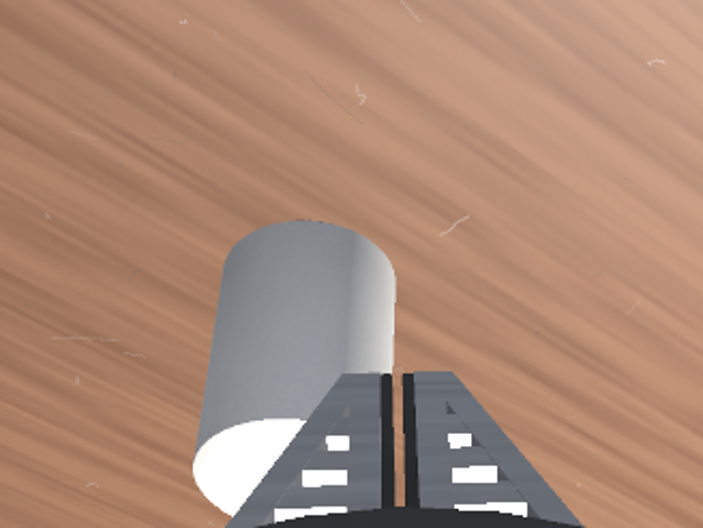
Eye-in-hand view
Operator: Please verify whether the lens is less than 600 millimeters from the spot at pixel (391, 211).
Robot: yes
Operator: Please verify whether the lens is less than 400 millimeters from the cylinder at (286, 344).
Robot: yes
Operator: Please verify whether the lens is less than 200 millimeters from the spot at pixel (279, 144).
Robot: no
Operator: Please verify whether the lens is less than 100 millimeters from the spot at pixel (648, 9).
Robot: no
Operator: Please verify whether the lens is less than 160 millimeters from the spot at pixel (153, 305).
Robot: no
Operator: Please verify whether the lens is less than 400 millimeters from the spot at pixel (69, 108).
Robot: yes
